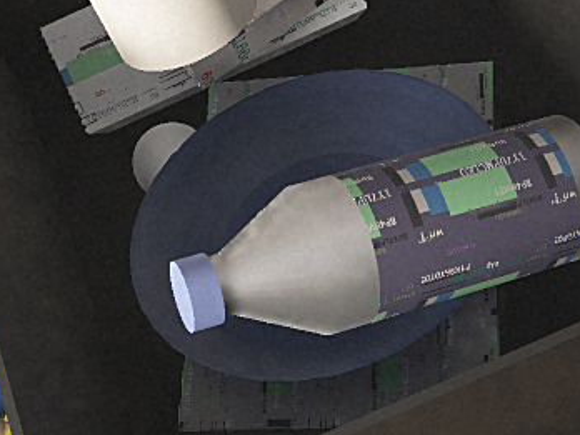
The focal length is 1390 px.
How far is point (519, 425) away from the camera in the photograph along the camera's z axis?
0.552 metres

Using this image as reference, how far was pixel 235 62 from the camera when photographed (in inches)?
28.48

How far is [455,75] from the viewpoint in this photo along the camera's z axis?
0.756m

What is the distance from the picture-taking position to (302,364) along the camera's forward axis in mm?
626

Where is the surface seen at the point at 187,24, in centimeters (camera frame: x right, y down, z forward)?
(-4.8, -9.1, 64.9)

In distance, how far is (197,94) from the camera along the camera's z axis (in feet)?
2.812

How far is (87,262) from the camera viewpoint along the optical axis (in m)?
0.816

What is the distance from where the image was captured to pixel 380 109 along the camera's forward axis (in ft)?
2.353

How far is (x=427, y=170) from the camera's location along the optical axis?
1.875 feet

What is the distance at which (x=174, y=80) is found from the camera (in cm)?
75.8
